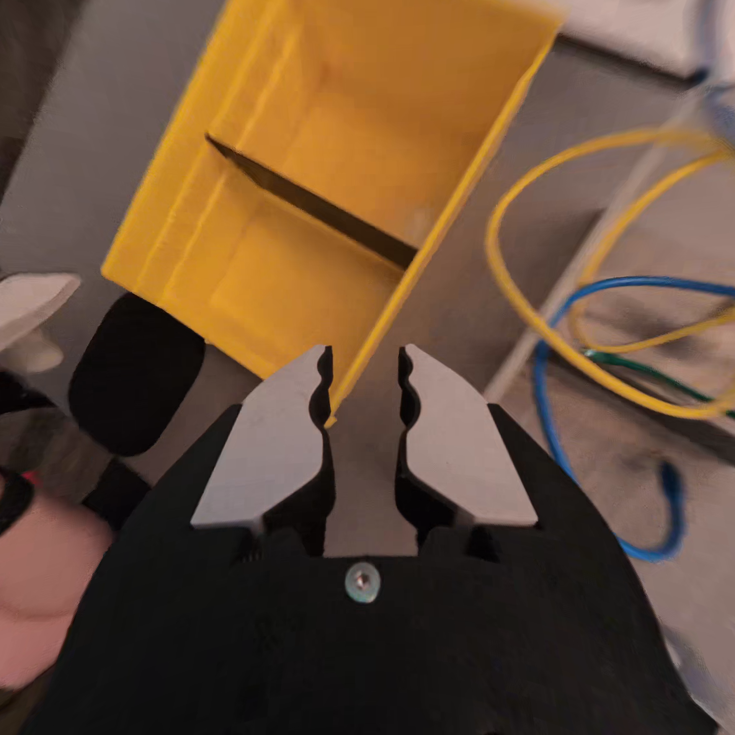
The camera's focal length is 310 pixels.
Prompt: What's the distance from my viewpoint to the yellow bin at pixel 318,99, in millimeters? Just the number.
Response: 308

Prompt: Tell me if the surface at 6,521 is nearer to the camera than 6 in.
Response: No.

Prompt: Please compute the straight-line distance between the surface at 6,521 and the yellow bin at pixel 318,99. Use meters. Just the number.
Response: 0.442

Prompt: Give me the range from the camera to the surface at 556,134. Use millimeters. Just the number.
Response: 264

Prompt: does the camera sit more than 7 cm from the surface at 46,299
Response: Yes.

